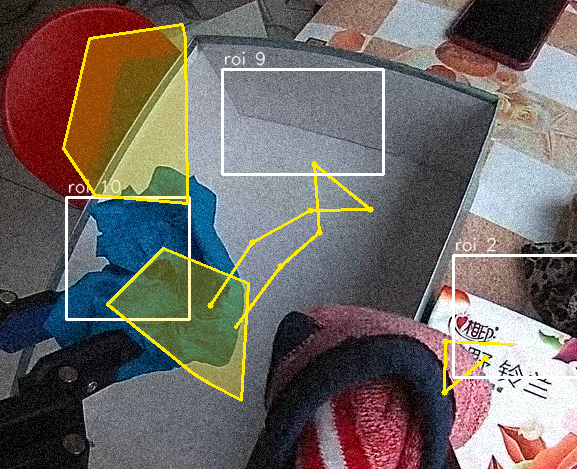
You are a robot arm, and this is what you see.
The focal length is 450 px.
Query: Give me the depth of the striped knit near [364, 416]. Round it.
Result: 0.08 meters
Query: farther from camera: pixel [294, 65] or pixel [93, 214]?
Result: pixel [294, 65]
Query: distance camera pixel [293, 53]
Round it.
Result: 0.27 meters
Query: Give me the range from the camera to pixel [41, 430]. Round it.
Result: 0.11 meters
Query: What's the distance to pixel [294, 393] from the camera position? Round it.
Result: 0.09 meters
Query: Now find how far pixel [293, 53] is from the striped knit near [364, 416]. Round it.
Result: 0.24 meters
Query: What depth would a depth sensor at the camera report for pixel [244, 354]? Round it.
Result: 0.30 meters
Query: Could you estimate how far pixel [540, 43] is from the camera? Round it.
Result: 0.32 meters
